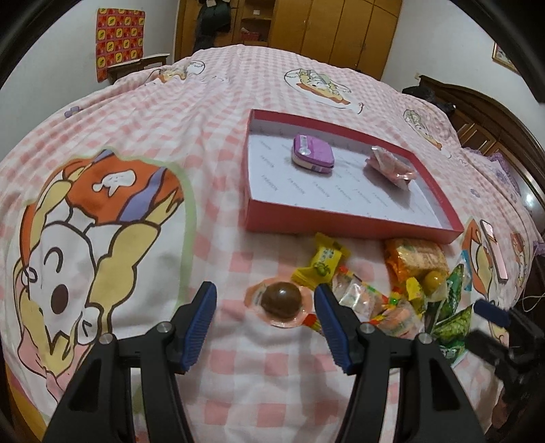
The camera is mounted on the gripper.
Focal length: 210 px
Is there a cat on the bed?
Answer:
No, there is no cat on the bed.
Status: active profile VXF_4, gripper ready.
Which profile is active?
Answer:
VXF_4
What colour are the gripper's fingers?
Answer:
The gripper's fingers are black.
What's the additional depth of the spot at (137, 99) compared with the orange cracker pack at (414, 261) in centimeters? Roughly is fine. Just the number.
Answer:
15
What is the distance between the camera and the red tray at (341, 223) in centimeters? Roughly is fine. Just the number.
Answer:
15
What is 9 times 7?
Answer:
9 times 7 is 63.
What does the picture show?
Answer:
A black gripper reaches over a bed with a cartoon-print sheet, where small wrapped snacks lie beside a red-rimmed tray holding two more items.
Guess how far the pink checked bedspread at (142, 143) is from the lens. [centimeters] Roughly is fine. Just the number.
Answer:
20
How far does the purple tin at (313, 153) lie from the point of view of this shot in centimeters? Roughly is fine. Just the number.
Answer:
21
